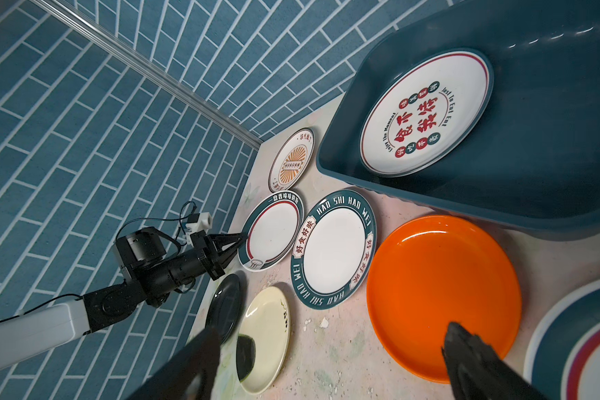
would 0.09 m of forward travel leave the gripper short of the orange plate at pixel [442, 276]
yep
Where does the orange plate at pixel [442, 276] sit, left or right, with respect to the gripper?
right
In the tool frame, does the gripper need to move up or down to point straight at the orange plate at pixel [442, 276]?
down
